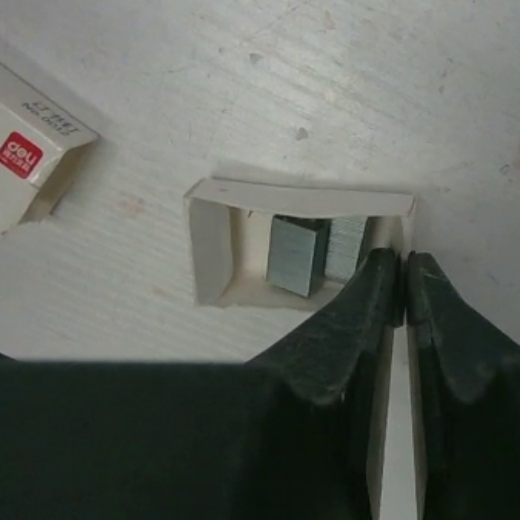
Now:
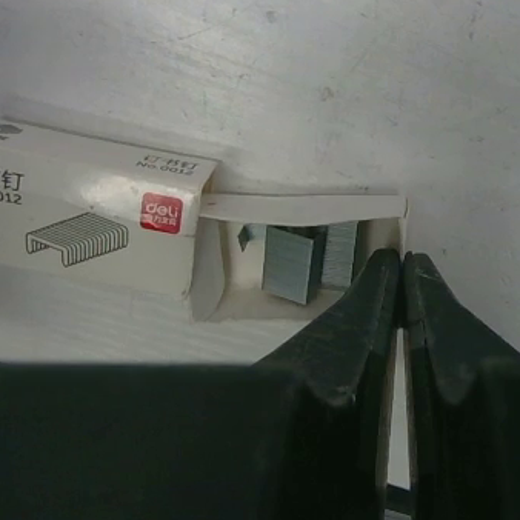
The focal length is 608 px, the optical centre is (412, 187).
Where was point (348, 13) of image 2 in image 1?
[324, 60]
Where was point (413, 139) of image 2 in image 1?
[381, 183]
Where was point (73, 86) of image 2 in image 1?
[74, 108]
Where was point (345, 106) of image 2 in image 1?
[318, 147]
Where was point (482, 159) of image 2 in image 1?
[448, 209]
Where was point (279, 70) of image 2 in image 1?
[258, 108]
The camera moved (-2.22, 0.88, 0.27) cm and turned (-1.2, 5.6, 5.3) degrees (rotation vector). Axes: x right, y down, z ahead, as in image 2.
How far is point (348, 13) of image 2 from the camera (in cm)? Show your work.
Match in image 1: (324, 60)
Lens distortion: small
Corrected for the turn = (324, 60) rotated by (1.2, -5.6, -5.3) degrees = (249, 56)
Disparity in x = 249 - 348 = -99 px
Pixels from centre = 249 - 412 = -163 px
Depth = (focal length × move right - pixels from centre × move ahead) / disparity = (608 × (-2.22) - (-163) × 0.27) / (-99) = (-1349.76 - (-44.01)) / (-99) = -1305.75 / (-99) = 13.2 cm
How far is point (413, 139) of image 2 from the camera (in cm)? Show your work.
Match in image 1: (381, 183)
Lens distortion: small
Corrected for the turn = (381, 183) rotated by (1.2, -5.6, -5.3) degrees = (320, 176)
Disparity in x = 320 - 413 = -93 px
Pixels from centre = 320 - 412 = -92 px
Depth = (focal length × move right - pixels from centre × move ahead) / disparity = (608 × (-2.22) - (-92) × 0.27) / (-93) = (-1349.76 - (-24.84)) / (-93) = -1324.92 / (-93) = 14.2 cm
